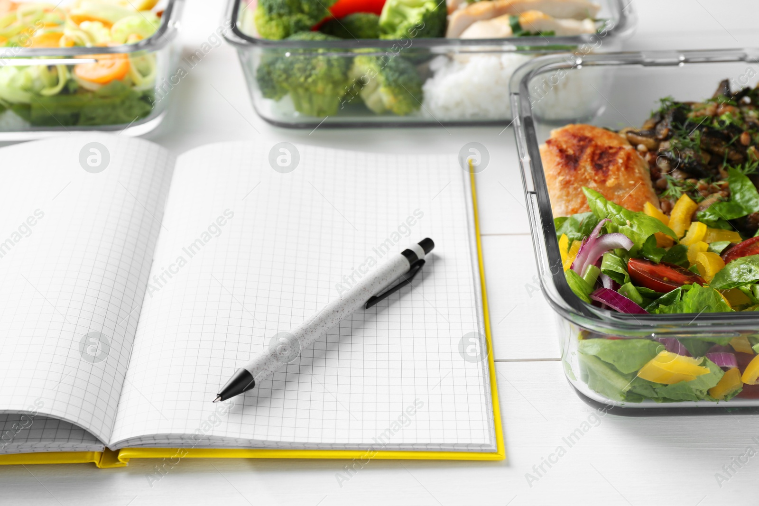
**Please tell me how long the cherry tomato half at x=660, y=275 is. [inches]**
1.3

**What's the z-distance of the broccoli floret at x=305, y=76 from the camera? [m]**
0.494

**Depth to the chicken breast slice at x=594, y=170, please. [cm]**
44.7

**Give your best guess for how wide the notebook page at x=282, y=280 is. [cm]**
14.6

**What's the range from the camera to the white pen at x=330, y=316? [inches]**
15.8

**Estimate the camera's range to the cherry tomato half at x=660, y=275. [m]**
0.385

